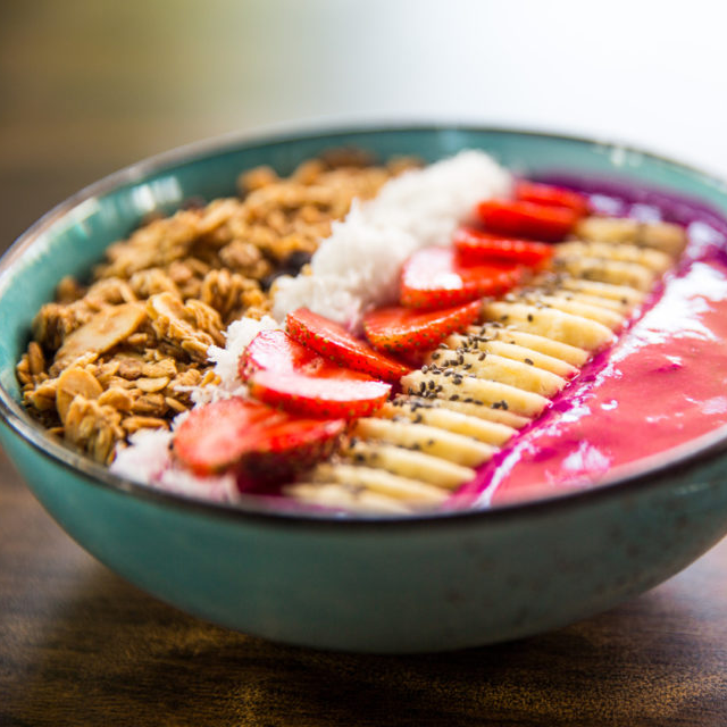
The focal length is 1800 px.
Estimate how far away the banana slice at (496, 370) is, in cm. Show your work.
Edge pixels: (432, 353), (564, 386)
Actual span ≈ 2.6 cm
Span in pixels = √((564 - 432)² + (386 - 353)²) = 136 px
Distance = focal length · actual span / span in pixels = 1800 · 2.6 / 136 = 34.4 cm
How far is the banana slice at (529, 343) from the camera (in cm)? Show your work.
Edge pixels: (478, 326), (587, 361)
Actual span ≈ 2.2 cm
Span in pixels = √((587 - 478)² + (361 - 326)²) = 114 px
Distance = focal length · actual span / span in pixels = 1800 · 2.2 / 114 = 34.7 cm
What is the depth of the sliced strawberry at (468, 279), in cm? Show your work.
Edge pixels: (400, 278), (521, 278)
Actual span ≈ 2.5 cm
Span in pixels = 521 - 400 = 121 px
Distance = focal length · actual span / span in pixels = 1800 · 2.5 / 121 = 37.2 cm
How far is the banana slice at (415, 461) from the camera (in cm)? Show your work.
Edge pixels: (342, 445), (470, 482)
Actual span ≈ 2.3 cm
Span in pixels = √((470 - 342)² + (482 - 445)²) = 133 px
Distance = focal length · actual span / span in pixels = 1800 · 2.3 / 133 = 31.1 cm
